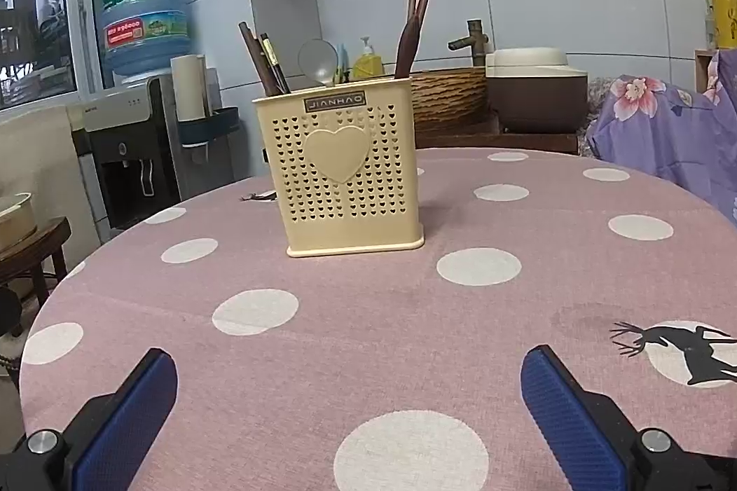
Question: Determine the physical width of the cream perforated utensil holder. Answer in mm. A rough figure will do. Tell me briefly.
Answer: Looks like 130mm.

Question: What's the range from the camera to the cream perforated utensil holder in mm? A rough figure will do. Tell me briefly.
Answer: 375mm, roughly.

